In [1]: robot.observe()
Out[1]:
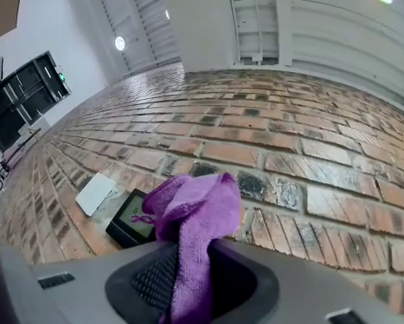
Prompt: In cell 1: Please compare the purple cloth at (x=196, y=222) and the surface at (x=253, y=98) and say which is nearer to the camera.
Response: purple cloth at (x=196, y=222)

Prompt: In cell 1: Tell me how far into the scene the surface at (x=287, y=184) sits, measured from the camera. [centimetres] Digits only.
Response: 18

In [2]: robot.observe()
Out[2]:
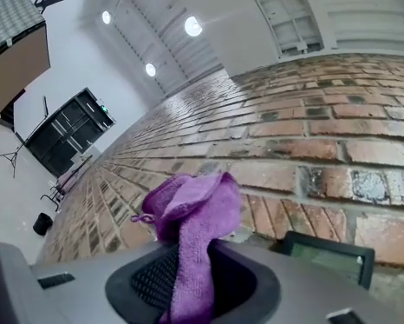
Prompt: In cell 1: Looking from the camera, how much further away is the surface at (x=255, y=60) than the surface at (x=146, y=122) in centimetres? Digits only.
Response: 46

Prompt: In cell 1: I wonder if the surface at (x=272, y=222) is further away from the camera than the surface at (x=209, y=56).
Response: no

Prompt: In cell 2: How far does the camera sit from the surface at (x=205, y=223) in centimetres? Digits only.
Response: 9

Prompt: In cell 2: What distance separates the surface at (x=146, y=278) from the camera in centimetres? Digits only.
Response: 5

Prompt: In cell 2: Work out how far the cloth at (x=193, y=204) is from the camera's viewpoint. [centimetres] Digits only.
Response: 9

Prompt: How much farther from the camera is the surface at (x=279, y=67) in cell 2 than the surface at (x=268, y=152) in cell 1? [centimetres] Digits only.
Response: 38

